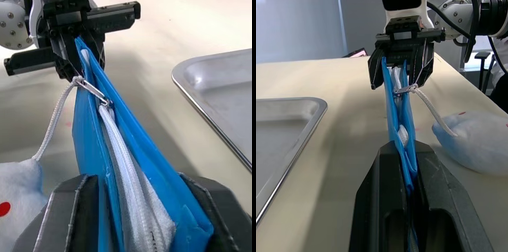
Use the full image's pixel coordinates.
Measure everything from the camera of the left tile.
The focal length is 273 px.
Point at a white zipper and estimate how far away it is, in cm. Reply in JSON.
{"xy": [125, 190], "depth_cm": 8.7}
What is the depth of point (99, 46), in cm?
21.3
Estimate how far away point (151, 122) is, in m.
0.241
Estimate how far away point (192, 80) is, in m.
0.286
